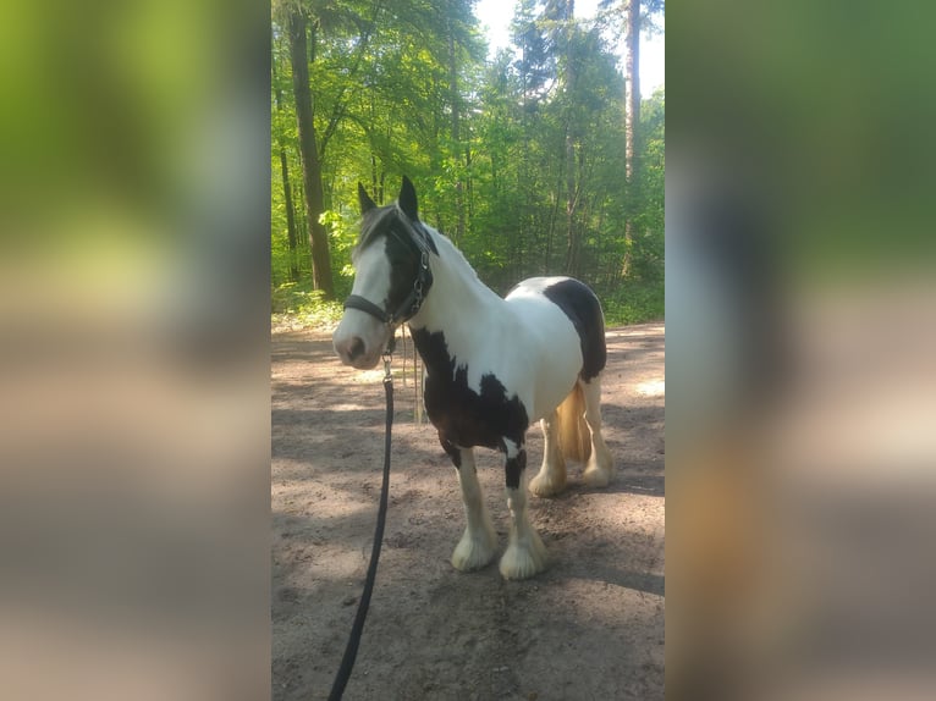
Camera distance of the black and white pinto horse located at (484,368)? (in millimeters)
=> 2201
